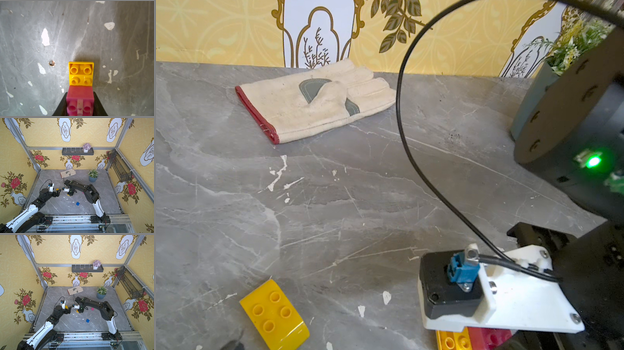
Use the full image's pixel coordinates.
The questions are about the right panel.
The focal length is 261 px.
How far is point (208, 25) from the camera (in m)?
0.414
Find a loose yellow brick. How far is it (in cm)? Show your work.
Pixel: (274, 320)
Endpoints: (256, 289), (295, 349)
Size in pixels = sqrt((295 - 256)^2 + (349 - 289)^2) = 72 px
Actual size ≈ 6.0 cm
Distance from the camera = focal length * actual size / size in pixels = 261 * 6.0 / 72 = 21.8 cm
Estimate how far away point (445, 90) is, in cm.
56.0
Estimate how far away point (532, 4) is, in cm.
57.8
